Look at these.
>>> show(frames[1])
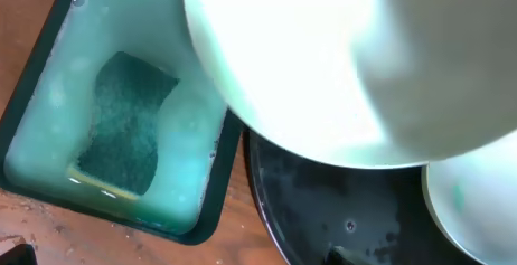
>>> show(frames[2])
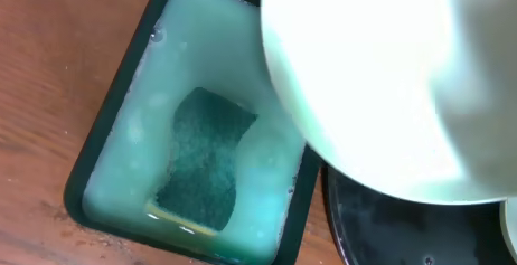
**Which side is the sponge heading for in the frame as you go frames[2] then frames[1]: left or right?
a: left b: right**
a

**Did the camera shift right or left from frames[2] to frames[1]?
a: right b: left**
a

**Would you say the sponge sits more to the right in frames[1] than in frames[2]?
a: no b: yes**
a

